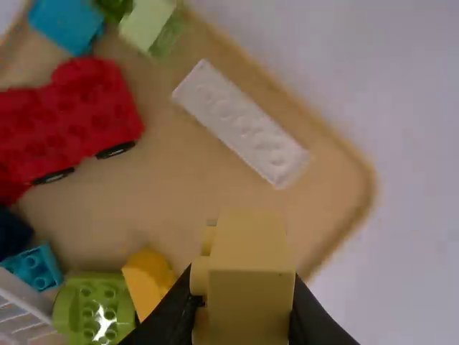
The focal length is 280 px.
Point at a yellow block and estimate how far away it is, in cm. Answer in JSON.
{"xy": [247, 276], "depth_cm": 5.9}
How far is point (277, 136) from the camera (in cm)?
19.0
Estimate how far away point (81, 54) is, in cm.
18.4
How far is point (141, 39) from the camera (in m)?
0.165
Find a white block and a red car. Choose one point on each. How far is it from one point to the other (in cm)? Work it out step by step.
White block: pixel (239, 122), depth ≈ 19.0 cm
Red car: pixel (71, 114), depth ≈ 18.1 cm
Difference in the image plane ≈ 11.0 cm
Depth difference = 19.0 − 18.1 = 0.9 cm
Straight-line distance = √(difference in the image plane² + depth difference²) = √(11.0² + 0.9²) = 11.0 cm
